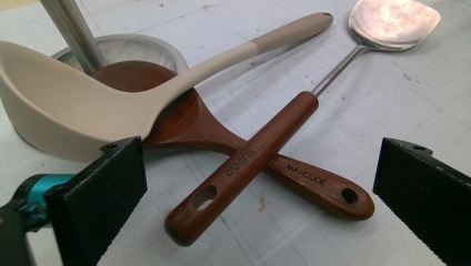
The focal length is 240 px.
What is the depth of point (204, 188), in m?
0.128
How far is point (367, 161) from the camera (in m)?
0.176
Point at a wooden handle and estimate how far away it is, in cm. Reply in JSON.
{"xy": [193, 215], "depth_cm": 12.0}
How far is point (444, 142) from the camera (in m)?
0.186
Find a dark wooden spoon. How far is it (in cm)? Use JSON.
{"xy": [187, 129], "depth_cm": 16.3}
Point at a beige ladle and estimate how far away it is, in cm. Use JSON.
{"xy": [71, 114], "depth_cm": 14.2}
